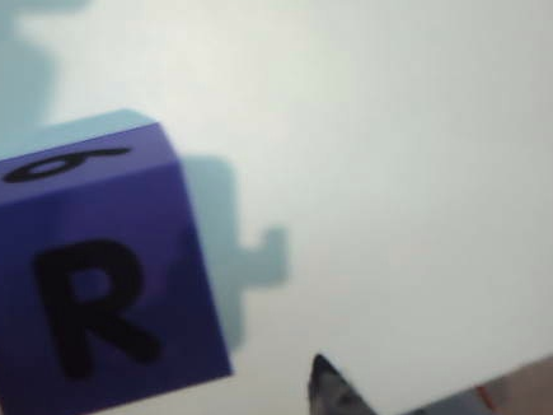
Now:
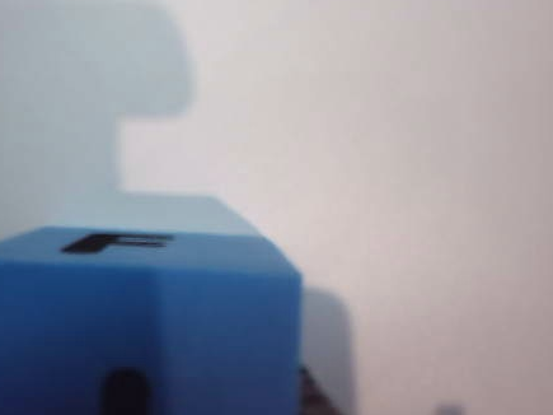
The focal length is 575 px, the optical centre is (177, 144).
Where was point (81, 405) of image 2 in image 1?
moved
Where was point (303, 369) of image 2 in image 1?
on the gripper
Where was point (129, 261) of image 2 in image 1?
moved
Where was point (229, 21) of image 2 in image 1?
out of view
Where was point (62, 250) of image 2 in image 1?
on the gripper
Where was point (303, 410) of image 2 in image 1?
on the gripper
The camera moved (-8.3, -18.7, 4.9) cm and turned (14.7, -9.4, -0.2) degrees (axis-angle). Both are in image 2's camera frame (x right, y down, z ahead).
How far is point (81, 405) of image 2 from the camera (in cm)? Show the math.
In image 1: it moved, so can't triangulate
Depth by eye ≈ 7.8 cm
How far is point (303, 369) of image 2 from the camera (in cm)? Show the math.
In image 1: it moves with the camera, so can't triangulate
Depth by eye ≈ 9.0 cm
